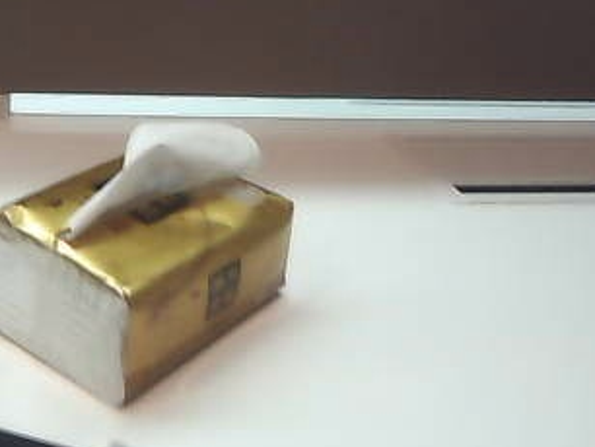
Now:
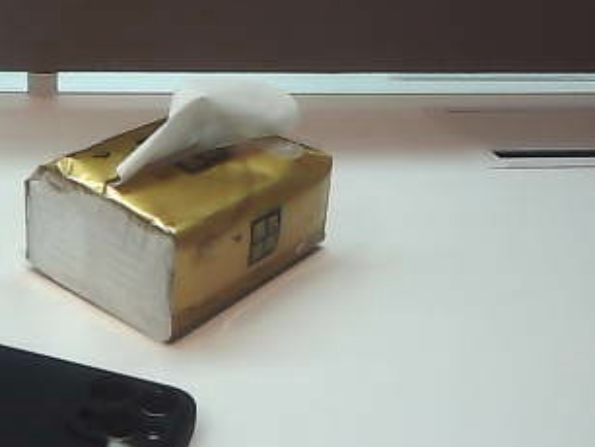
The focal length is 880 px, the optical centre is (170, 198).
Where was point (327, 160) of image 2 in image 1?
[288, 206]
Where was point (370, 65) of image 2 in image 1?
[332, 90]
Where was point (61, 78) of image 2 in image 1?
[14, 99]
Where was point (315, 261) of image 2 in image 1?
[275, 309]
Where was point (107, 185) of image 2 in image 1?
[59, 238]
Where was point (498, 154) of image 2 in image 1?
[459, 188]
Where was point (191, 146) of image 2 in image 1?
[148, 193]
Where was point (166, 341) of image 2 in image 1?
[119, 404]
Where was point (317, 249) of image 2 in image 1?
[277, 296]
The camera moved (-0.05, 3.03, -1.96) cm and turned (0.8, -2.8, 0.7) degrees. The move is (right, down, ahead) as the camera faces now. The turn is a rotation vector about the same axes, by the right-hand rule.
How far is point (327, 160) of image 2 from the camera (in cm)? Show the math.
Match in image 1: (288, 206)
Lens distortion: small
With the camera's turn undone = (288, 206) rotated by (-0.8, 2.8, -0.7) degrees = (332, 217)
Shift in y = 217 - 160 = 57 px
Pixels from centre = 217 - 198 = 19 px
Depth = (focal length · move down - pixels from centre · move ahead) / shift = (880 · 3.03 - 19 · (-1.96)) / 57 = (2666.4 - (-37.24)) / 57 = 2703.64 / 57 = 47.4 cm
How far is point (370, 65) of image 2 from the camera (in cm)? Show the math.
Match in image 1: (332, 90)
Lens distortion: small
With the camera's turn undone = (332, 90) rotated by (-0.8, 2.8, -0.7) degrees = (375, 99)
Shift in y = 99 - 65 = 34 px
Pixels from centre = 99 - 198 = -99 px
Depth = (focal length · move down - pixels from centre · move ahead) / shift = (880 · 3.03 - (-99) · (-1.96)) / 34 = (2666.4 - 194.04) / 34 = 2472.36 / 34 = 72.7 cm
